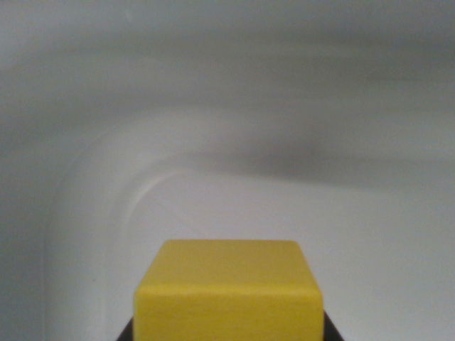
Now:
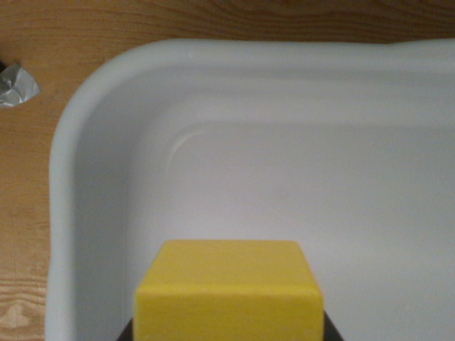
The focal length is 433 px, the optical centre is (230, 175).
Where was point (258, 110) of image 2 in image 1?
[283, 134]
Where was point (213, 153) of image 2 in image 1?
[203, 209]
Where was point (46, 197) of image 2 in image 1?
out of view
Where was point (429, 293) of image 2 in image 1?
out of view
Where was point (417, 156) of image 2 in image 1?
out of view
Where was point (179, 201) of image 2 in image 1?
hidden
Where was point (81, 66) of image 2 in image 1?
out of view
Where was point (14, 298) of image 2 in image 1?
out of view
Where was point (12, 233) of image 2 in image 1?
out of view
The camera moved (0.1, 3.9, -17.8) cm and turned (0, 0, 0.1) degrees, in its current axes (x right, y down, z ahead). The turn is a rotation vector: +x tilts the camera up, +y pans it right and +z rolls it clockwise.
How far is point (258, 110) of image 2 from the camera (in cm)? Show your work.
Match in image 1: (283, 134)
Lens distortion: small
Corrected for the turn = (283, 134) rotated by (0, 0, -0.1) degrees = (283, 134)
Shift in x = 283 − 258 = 25 px
Pixels from centre = 283 − 230 = 53 px
Depth = (focal length × move right − pixels from centre × move ahead) ÷ shift = (433 × 0.1 − 53 × (-17.8)) ÷ 25 = (43.3 − (-943.4)) ÷ 25 = 986.7 ÷ 25 = 39.5 cm
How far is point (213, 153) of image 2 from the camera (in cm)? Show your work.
Match in image 1: (203, 209)
Lens distortion: small
Corrected for the turn = (203, 209) rotated by (0, 0, -0.1) degrees = (203, 209)
Shift in y = 209 − 153 = 56 px
Pixels from centre = 209 − 175 = 34 px
Depth = (focal length × move down − pixels from centre × move ahead) ÷ shift = (433 × 3.9 − 34 × (-17.8)) ÷ 56 = (1688.7 − (-605.2)) ÷ 56 = 2293.9 ÷ 56 = 41.0 cm
